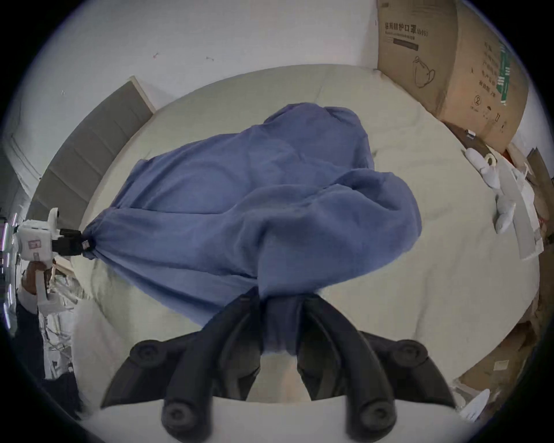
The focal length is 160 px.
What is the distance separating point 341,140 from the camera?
0.22 m

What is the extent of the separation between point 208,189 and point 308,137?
0.566 feet

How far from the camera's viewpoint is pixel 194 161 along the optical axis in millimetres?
264

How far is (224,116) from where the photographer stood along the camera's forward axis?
375 mm

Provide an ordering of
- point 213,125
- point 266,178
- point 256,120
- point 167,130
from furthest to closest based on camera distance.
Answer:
point 167,130 > point 213,125 > point 256,120 > point 266,178

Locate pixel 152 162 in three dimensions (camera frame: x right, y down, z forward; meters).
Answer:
(-0.313, -0.150, 0.318)

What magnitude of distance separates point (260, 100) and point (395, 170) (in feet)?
1.30

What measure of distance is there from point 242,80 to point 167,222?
75.1 centimetres

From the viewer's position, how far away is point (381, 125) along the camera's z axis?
0.844ft

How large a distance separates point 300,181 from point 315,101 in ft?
0.96

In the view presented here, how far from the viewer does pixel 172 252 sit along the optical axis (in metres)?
0.19

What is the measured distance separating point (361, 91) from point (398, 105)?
12.1cm

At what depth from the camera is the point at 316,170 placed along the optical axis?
0.660 feet

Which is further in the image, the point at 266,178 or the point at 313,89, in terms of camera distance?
the point at 313,89

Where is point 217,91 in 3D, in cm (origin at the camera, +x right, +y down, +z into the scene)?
(-27.1, -59.0, 55.6)

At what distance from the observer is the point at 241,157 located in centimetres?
24.0

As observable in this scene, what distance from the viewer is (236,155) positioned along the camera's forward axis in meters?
0.24

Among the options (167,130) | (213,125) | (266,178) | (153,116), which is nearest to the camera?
(266,178)

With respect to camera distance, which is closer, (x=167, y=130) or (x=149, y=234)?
(x=149, y=234)

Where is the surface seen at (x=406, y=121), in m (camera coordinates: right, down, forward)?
(0.305, -0.236, 0.258)

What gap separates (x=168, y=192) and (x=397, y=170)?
377 mm

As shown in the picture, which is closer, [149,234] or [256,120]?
[149,234]

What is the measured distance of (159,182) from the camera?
269 millimetres
